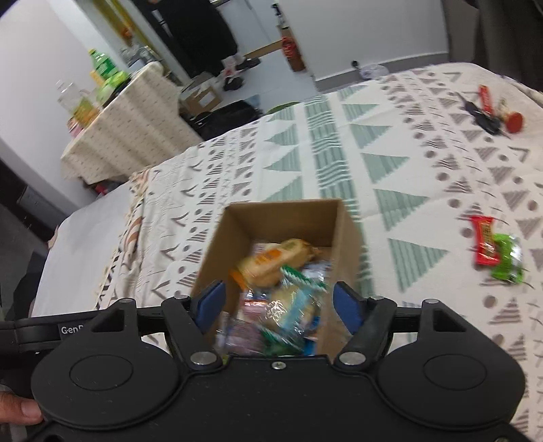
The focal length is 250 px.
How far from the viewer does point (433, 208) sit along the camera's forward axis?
29.4cm

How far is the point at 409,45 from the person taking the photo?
1.088 meters

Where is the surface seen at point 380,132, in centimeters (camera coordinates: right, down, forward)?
(18.2, -16.2, 40.5)

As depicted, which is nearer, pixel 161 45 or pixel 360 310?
pixel 360 310

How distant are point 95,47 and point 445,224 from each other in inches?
79.94

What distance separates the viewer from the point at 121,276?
18.14 inches

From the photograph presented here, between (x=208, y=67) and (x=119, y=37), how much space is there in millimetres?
1340

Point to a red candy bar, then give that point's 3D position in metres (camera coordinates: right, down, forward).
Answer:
[486, 245], at (0.245, 0.025, 0.223)

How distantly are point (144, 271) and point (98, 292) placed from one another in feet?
0.720

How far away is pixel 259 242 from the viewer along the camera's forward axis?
0.355m

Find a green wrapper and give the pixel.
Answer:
(506, 260)

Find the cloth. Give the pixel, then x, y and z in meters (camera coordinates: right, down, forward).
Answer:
(407,163), at (0.199, -0.092, 0.348)

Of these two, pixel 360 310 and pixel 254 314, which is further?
pixel 254 314

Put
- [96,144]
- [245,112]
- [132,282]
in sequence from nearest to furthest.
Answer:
[132,282] → [96,144] → [245,112]

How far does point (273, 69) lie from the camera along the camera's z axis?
6.167 feet

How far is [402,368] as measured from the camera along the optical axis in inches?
1.91

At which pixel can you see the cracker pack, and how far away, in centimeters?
(295,304), 24.7 centimeters

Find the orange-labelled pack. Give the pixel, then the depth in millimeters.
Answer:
[275, 260], 288 millimeters

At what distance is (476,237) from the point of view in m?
0.245

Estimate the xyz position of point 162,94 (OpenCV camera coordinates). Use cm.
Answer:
(-45.3, -50.5, 82.6)

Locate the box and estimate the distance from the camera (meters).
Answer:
[346,238], 0.240 meters

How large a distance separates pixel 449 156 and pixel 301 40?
1301mm

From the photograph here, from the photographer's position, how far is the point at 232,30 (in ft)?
6.504
